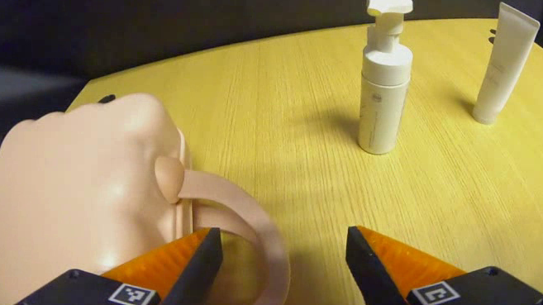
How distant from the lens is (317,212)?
0.852 feet

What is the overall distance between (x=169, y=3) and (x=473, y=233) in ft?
1.914

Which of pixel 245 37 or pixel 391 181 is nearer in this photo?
pixel 391 181

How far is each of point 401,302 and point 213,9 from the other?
512 millimetres

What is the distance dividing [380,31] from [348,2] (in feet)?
1.065

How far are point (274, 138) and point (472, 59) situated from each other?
391 mm

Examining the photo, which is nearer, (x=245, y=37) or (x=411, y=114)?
(x=411, y=114)

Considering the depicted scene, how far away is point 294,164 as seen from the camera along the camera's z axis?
0.302m

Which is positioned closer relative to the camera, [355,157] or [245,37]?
[355,157]

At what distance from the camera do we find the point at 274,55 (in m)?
0.447

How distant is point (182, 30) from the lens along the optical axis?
0.446m

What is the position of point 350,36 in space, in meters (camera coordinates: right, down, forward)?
(0.150, -0.246, 0.448)

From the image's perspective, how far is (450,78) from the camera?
0.334 metres

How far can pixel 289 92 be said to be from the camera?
37.9 centimetres

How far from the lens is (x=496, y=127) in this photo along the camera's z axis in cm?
26.3

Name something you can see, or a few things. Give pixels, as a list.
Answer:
- suitcase (84, 211)

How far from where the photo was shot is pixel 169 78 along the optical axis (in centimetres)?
45.7

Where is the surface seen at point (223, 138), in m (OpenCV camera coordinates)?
(-0.063, -0.020, 0.348)
